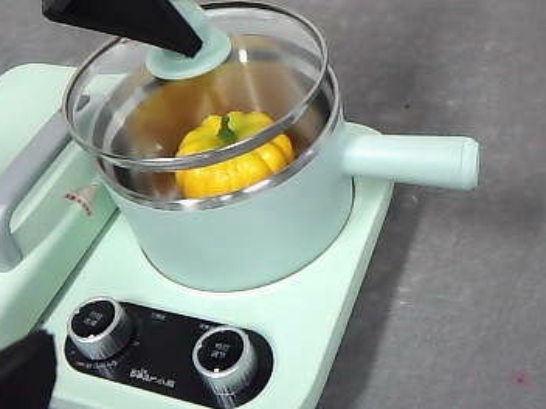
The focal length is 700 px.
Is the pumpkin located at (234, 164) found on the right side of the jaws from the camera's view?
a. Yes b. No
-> b
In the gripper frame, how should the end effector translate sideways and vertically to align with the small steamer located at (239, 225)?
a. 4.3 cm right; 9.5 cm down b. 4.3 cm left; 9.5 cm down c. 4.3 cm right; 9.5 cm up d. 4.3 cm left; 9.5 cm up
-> b
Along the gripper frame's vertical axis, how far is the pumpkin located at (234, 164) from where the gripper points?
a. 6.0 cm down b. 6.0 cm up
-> a
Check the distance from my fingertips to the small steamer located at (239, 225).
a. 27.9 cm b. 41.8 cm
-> a
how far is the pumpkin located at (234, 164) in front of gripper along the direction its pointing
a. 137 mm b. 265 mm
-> b
